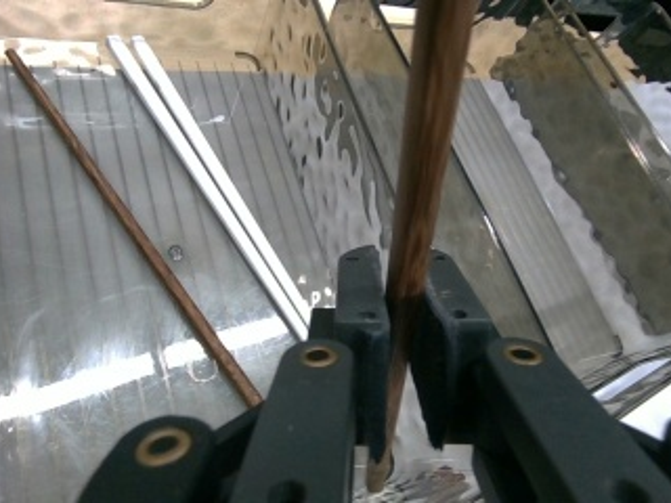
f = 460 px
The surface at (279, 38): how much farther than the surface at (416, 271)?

170mm

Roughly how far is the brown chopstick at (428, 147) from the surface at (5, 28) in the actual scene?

250mm

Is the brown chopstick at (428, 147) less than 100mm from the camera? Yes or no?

yes

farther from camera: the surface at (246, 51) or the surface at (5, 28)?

the surface at (246, 51)

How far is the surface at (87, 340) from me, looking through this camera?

187mm

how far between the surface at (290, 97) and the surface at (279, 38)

34mm

